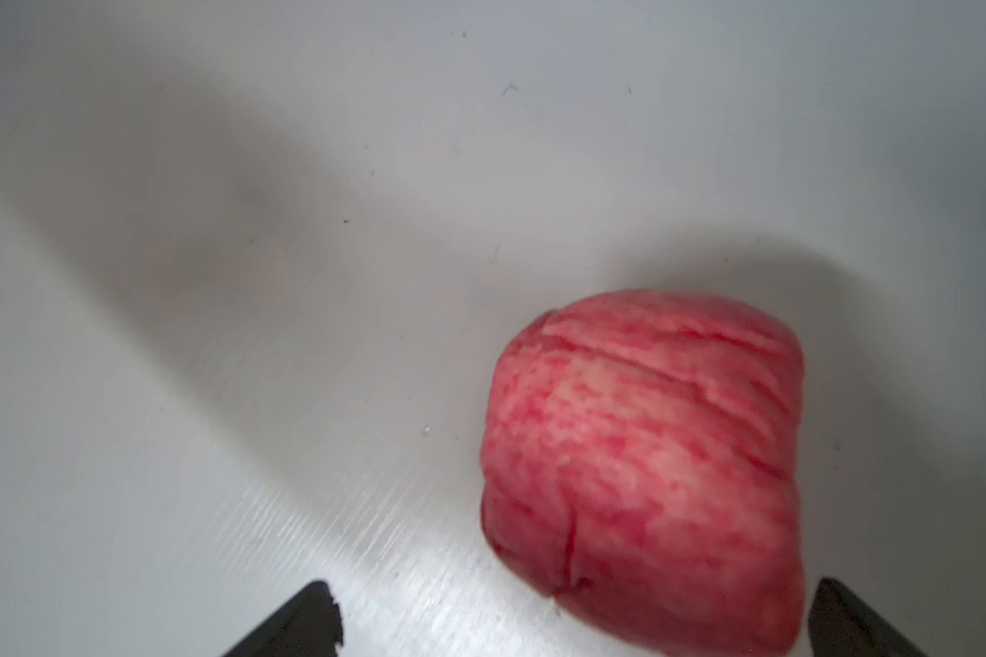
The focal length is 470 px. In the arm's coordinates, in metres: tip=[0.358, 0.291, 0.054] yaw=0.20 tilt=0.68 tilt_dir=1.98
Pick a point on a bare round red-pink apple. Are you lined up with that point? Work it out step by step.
Bare round red-pink apple: pixel (645, 400)
Where the gripper would land, going straight down: (567, 609)
Offset right in the image ~ 0.017 m
Offset up in the image ~ 0.039 m
Image right, in the arm's axes = (cos(yaw), sin(yaw)) = (cos(0.20), sin(0.20)) = (0.980, 0.199)
Image up, in the arm's axes = (-sin(yaw), cos(yaw)) = (-0.199, 0.980)
Move = offset right * image right + offset up * image up = 0.017 * (0.980, 0.199) + 0.039 * (-0.199, 0.980) = (0.009, 0.042) m
New position = tip + move = (0.358, 0.291) + (0.009, 0.042) = (0.367, 0.333) m
Length of the move = sqrt(0.009**2 + 0.042**2) = 0.043 m
Lined up (within 0.02 m)? 0.043 >= 0.02, so no
